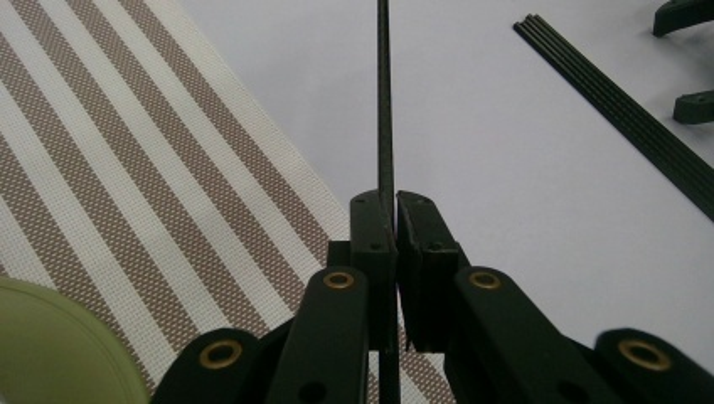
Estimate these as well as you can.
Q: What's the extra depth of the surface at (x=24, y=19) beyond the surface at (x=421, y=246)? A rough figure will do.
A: I'd say 11 cm.
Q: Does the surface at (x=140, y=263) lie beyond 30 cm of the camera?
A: No.
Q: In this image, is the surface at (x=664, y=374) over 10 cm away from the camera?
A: No.
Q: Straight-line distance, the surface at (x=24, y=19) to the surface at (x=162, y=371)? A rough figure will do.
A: It comes to 19 cm.
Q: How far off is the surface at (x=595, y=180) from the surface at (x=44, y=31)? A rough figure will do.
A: About 31 cm apart.
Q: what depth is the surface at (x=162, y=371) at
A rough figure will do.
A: 14 cm from the camera.
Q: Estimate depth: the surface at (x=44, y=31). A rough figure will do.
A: About 19 cm.
